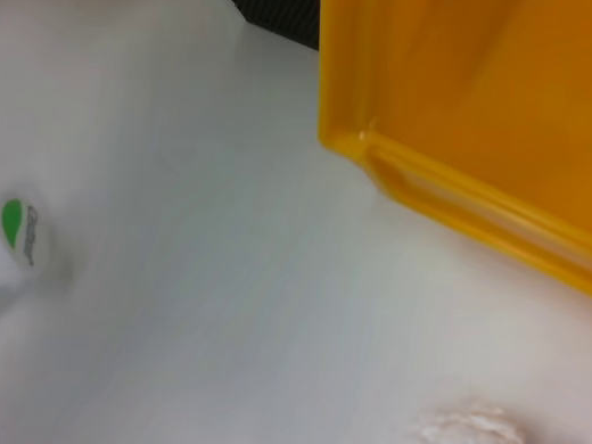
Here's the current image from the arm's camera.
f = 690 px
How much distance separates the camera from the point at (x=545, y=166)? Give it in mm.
About 227 millimetres.
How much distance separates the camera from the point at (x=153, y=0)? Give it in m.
About 0.294 metres.
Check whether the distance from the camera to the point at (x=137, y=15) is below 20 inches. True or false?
True.
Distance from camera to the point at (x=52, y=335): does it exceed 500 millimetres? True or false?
False.
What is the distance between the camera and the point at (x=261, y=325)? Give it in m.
About 0.245 metres.
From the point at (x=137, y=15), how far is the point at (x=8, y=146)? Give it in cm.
About 7.7 centimetres.
